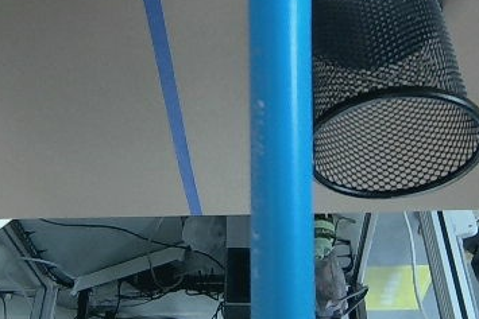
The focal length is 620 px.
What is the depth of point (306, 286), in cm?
13.9
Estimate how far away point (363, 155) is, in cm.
35.2
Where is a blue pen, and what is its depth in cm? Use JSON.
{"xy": [281, 101], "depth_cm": 13.8}
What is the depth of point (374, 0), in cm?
32.3
